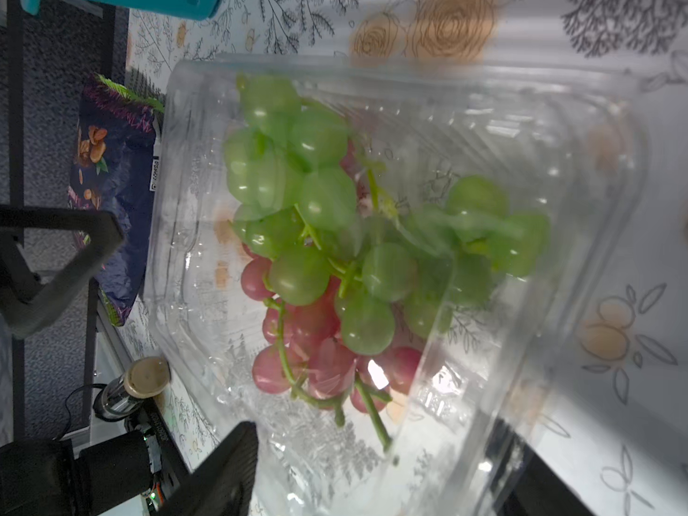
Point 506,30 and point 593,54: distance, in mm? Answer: 33
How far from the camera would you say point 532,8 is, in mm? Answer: 109
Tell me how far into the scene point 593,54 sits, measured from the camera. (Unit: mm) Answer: 97
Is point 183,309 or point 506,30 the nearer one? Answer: point 506,30
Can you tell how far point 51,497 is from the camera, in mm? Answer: 298
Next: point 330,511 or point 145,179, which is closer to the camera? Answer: point 330,511
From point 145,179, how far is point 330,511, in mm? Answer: 335
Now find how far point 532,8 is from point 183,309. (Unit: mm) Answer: 344
